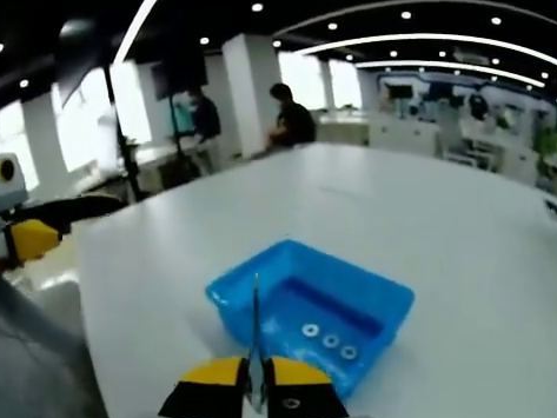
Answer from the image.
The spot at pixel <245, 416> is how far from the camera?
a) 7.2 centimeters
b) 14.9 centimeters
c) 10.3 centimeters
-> b)
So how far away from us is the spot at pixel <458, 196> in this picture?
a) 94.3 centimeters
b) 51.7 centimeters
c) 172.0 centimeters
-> b)
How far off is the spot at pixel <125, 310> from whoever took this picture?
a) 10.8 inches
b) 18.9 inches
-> a)
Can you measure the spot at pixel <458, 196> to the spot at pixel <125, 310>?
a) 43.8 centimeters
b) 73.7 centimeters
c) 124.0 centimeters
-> b)
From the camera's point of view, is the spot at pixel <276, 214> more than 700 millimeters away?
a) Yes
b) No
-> b)
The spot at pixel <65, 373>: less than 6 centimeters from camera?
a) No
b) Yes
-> a)
